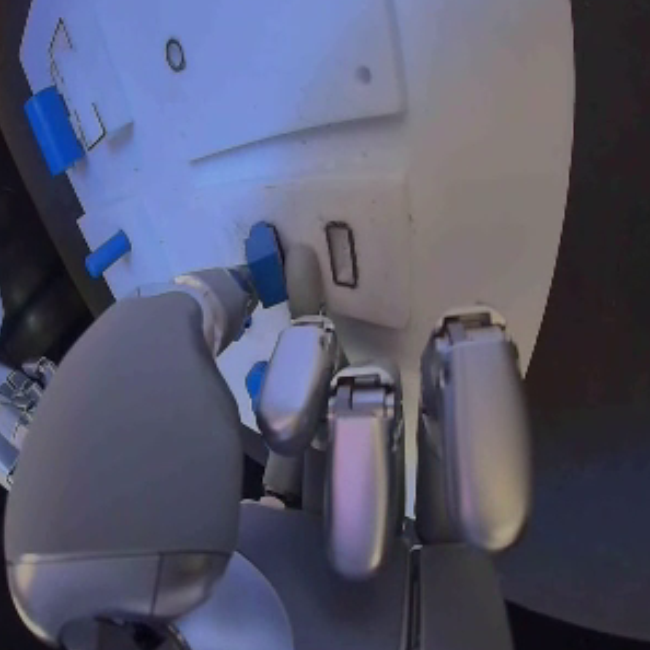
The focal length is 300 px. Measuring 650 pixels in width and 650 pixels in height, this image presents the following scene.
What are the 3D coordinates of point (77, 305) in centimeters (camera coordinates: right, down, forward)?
(-88.7, -6.5, 82.0)

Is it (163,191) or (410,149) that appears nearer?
(410,149)

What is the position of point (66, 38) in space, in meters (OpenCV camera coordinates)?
(-0.137, -0.139, 0.095)

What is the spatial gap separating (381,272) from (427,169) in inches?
1.41

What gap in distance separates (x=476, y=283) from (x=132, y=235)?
221 mm

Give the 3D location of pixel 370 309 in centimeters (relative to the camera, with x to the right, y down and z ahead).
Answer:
(2.0, -0.5, 12.8)

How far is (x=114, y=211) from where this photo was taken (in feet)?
0.604

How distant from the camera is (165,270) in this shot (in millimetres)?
204

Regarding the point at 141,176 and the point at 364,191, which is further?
the point at 141,176

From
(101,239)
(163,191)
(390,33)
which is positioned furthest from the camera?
(101,239)

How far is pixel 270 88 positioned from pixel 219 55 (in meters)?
0.025

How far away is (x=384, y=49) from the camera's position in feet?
0.240

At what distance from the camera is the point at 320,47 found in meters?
0.079

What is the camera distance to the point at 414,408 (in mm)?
157

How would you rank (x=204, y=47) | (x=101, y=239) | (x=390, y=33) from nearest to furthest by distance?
(x=390, y=33)
(x=204, y=47)
(x=101, y=239)

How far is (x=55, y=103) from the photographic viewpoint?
143mm

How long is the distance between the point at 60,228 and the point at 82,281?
0.303 feet

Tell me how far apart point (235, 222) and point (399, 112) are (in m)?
0.088

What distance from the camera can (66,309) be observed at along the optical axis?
0.790 metres

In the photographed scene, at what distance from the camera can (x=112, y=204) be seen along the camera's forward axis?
0.661 ft

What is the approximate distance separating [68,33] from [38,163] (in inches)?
11.88

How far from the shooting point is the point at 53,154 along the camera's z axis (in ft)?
0.508

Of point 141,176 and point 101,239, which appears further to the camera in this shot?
point 101,239
